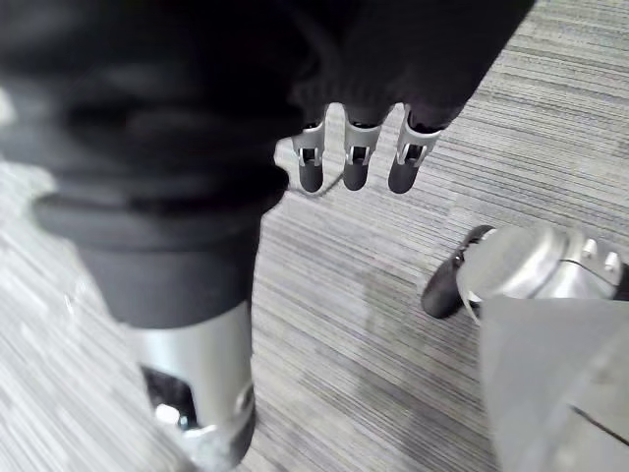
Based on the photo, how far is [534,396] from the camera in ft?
0.517

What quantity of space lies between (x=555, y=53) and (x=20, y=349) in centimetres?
154.4

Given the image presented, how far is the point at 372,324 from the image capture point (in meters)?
0.604

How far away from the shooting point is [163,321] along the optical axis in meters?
0.062

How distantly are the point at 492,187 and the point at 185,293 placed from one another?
618 mm

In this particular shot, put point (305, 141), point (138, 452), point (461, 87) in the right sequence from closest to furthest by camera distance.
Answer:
point (461, 87)
point (305, 141)
point (138, 452)

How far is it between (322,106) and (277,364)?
0.657 metres

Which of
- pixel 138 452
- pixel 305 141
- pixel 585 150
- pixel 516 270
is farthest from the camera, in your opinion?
pixel 138 452

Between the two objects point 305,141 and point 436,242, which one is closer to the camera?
point 305,141

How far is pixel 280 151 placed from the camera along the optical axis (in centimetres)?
67.1

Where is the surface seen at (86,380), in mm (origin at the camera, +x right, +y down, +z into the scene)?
(-590, 356, 797)

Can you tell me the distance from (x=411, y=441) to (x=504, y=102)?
25.88 inches

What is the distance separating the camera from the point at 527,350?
0.177 meters

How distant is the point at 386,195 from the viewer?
0.610 m

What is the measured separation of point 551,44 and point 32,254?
4.605 feet

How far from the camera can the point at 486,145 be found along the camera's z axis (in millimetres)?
553

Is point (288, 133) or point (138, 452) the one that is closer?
point (288, 133)

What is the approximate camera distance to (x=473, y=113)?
22.23 inches

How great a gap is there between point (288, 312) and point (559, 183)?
56.1cm

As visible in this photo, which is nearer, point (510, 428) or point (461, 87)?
point (461, 87)

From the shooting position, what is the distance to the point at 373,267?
23.94 inches

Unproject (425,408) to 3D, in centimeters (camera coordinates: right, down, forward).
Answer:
(22.4, 30.5, 56.4)

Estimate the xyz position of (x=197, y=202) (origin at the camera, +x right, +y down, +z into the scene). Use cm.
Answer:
(-1.9, -0.8, 5.1)
